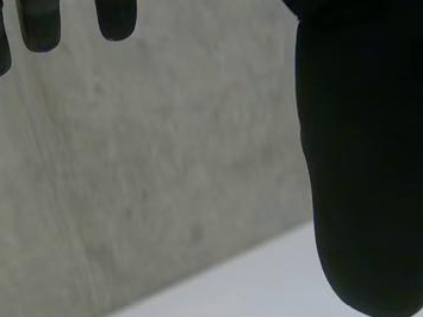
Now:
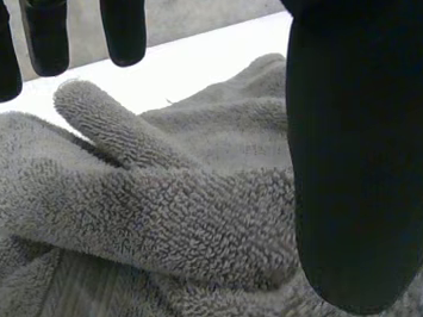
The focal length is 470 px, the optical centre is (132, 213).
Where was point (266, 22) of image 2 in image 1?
[289, 243]
